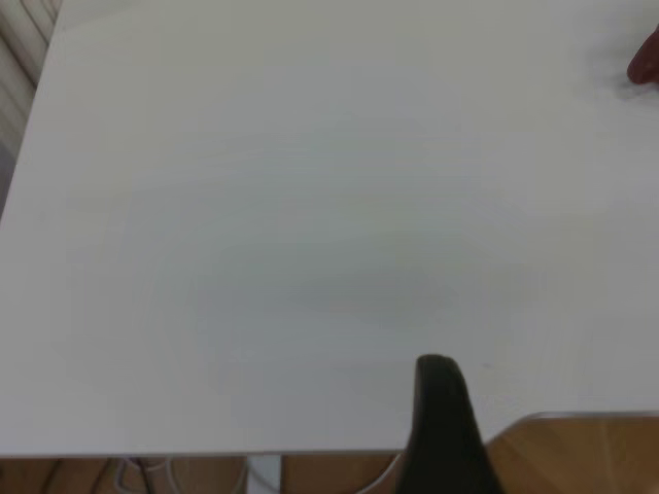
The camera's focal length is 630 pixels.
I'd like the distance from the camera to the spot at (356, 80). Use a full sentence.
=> From where the picture was taken, the spot at (356, 80) is about 0.606 metres away.
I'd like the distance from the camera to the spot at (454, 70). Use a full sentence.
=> From where the picture was taken, the spot at (454, 70) is about 0.605 metres away.
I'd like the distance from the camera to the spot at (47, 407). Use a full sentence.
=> From where the picture was taken, the spot at (47, 407) is about 0.476 metres away.
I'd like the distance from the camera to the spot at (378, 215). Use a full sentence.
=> From where the picture was taken, the spot at (378, 215) is about 0.536 metres away.
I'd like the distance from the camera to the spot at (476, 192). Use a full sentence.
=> From where the picture was taken, the spot at (476, 192) is about 0.541 metres away.
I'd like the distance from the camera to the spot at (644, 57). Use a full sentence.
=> From where the picture was taken, the spot at (644, 57) is about 0.538 metres away.
